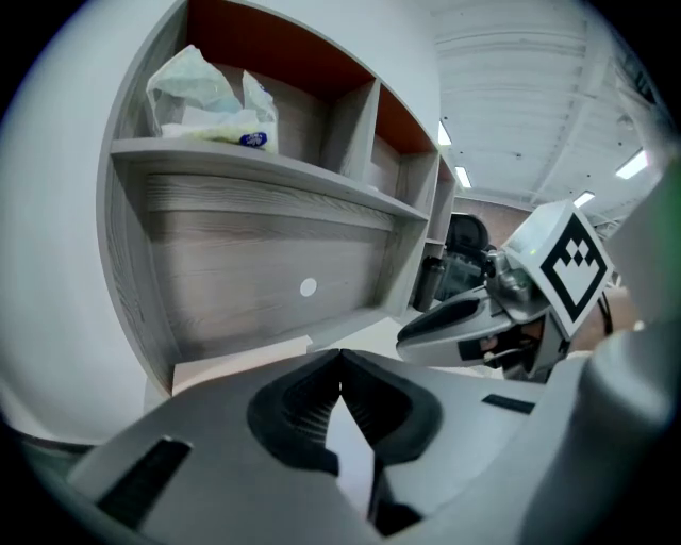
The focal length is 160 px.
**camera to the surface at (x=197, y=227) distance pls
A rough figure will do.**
20 centimetres, roughly.

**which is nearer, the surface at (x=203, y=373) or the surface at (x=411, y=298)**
The surface at (x=203, y=373) is closer.

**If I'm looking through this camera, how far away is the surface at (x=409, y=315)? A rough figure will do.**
It's roughly 55 centimetres from the lens.

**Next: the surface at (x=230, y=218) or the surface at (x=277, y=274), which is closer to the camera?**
The surface at (x=230, y=218).

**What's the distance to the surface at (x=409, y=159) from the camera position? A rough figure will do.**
It's 44 centimetres away.

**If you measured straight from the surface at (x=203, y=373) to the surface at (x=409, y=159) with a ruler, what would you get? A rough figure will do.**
The distance is about 72 centimetres.

